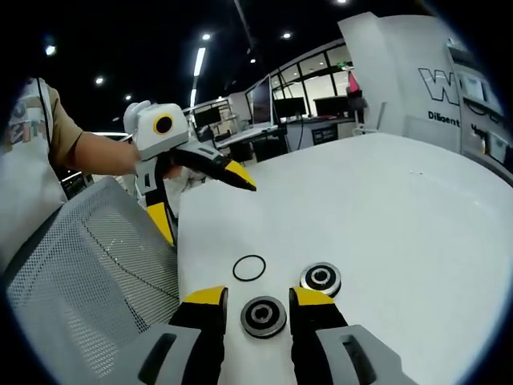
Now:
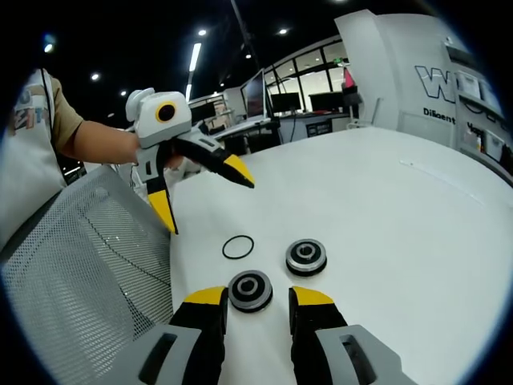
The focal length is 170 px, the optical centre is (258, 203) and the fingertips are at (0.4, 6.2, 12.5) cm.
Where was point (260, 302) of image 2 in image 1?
[274, 330]
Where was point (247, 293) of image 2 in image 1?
[261, 321]
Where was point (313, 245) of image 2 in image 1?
[327, 270]
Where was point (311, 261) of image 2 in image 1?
[326, 286]
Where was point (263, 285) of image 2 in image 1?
[277, 313]
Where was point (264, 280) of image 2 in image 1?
[278, 306]
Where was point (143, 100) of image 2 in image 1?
[140, 113]
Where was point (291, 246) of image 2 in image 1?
[305, 270]
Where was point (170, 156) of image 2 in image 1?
[169, 167]
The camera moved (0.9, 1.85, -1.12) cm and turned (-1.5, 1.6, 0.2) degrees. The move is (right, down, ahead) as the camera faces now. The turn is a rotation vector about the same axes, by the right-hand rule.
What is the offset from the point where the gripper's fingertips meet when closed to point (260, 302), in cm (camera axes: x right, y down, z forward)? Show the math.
Same point in image 1: (274, 330)
Lens distortion: too large to triangulate
Estimated depth ≈ 12.9 cm
Right of the camera ≈ 0.2 cm
Down from the camera ≈ 8.6 cm
From the fingertips = (right, down, depth) - fingertips = (0.2, 8.6, 12.9) - (0.4, 6.2, 12.5) = (-0.2, 2.4, 0.4) cm
Between the fingers? no
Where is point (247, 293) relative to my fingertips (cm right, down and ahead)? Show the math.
Same point in image 1: (261, 321)
Lens distortion: too large to triangulate
Estimated depth ≈ 13.4 cm
Right of the camera ≈ -1.0 cm
Down from the camera ≈ 7.9 cm
From the fingertips = (right, down, depth) - fingertips = (-1.0, 7.9, 13.4) - (0.4, 6.2, 12.5) = (-1.4, 1.7, 0.9) cm
Between the fingers? maybe
